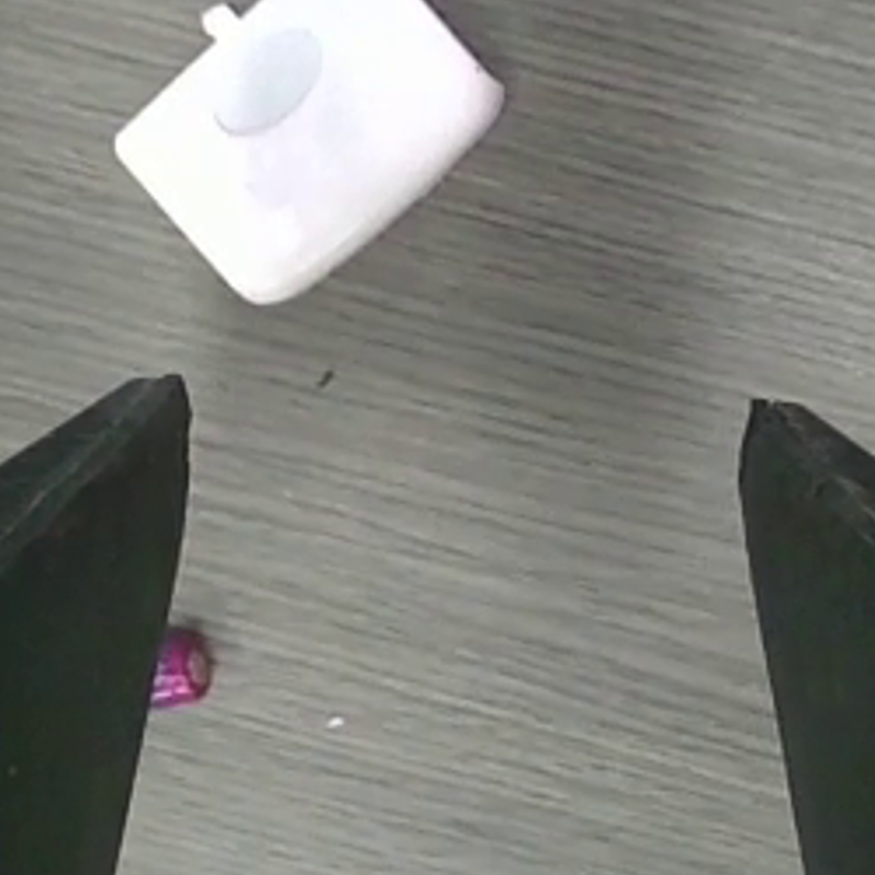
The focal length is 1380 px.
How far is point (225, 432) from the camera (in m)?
0.211
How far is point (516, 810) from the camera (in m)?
0.222
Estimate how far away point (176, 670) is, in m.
0.211
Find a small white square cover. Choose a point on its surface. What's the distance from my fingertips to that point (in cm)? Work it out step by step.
Where the fingertips would meet: at (459, 424), depth ≈ 14.9 cm
Small white square cover: at (327, 103), depth ≈ 19.4 cm
Ahead = object depth − fingertip depth = 19.4 − 14.9 = 4.5 cm
Right of the fingertips ≈ -1.9 cm
Down from the fingertips ≈ -4.0 cm
Total distance = √(ahead² + right² + down²) = √(4.5² + (-1.9)² + (-4.0)²) = 6.3 cm
